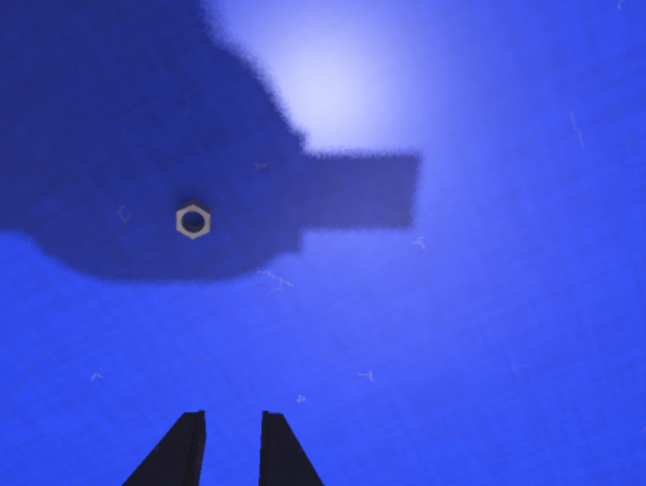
Question: How far back from the lens is the point at (x=442, y=186) (cm)? Reply in plain English.
Answer: Around 18.4 centimeters.

Question: distance camera the point at (x=127, y=24)
I need it in cm. Reply in plain English.
Answer: Looks like 15.6 centimeters.

Question: Could you figure out which of the point at (x=244, y=455) and the point at (x=500, y=6) is farther away? Reply in plain English.
Answer: The farther one is the point at (x=244, y=455).

Question: Tell me the distance from the viewpoint to the nut near (x=193, y=229). I need it in cm. Reply in plain English.
Answer: The camera is 17.9 centimeters from the nut near (x=193, y=229).

Question: Say the depth of the point at (x=122, y=20). I need it in cm. Reply in plain English.
Answer: The depth is 15.5 centimeters.

Question: I want to know how far the point at (x=259, y=286) is from the camera. I need it in cm. Reply in plain English.
Answer: 19.3 centimeters or so.

Question: please estimate depth for the point at (x=212, y=127)
I need it in cm. Reply in plain English.
Answer: It's about 16.9 centimeters away.

Question: What is the distance between the point at (x=122, y=20) and the nut near (x=193, y=229), measured point to point (cm)? Reply in plain English.
Answer: That's roughly 5.9 centimeters.

